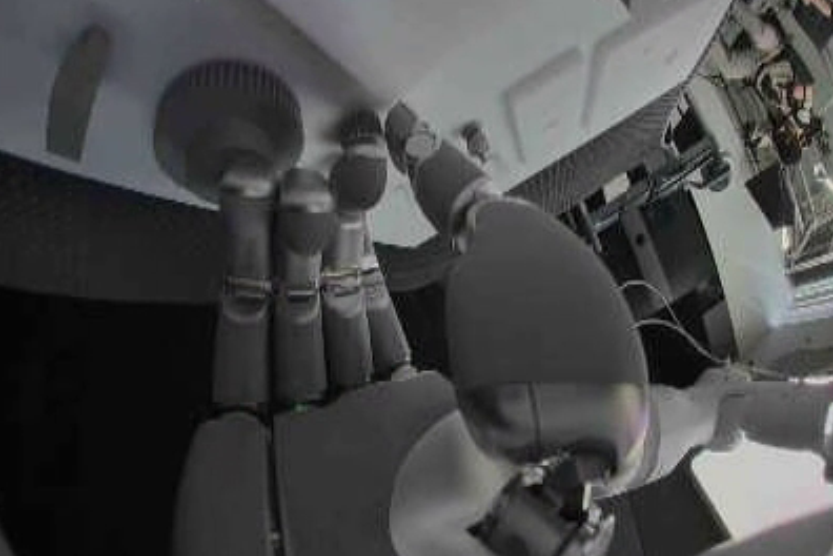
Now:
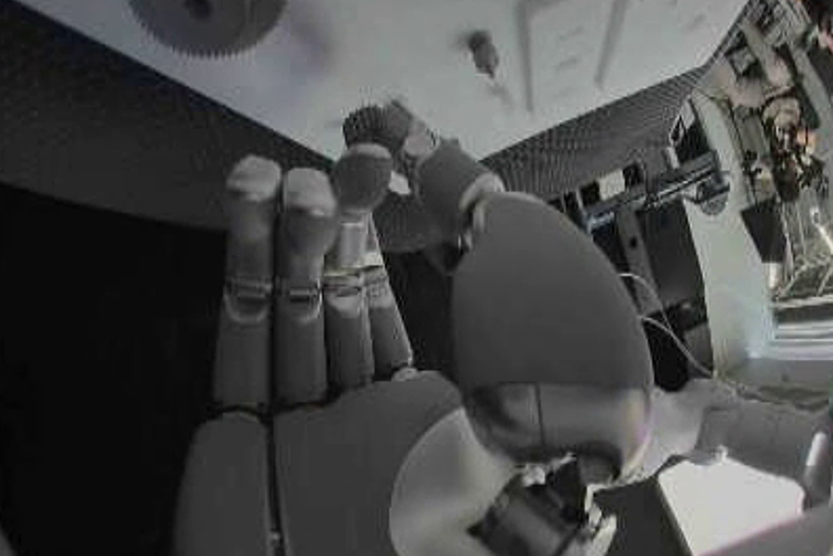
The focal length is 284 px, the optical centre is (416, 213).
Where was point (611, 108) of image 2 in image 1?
[600, 137]
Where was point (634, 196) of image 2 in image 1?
[638, 193]
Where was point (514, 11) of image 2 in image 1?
[500, 99]
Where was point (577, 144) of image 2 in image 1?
[572, 171]
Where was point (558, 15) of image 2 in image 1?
[539, 95]
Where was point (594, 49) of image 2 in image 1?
[576, 106]
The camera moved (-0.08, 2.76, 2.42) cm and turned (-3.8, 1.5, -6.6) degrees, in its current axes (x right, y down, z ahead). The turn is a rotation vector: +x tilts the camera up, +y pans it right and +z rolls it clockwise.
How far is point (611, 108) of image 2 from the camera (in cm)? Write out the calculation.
Same point in image 1: (600, 137)
Lens distortion: too large to triangulate
Estimated depth ≈ 26.1 cm
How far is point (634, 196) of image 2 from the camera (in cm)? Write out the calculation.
Same point in image 1: (638, 193)
Lens distortion: too large to triangulate
Estimated depth ≈ 84.9 cm
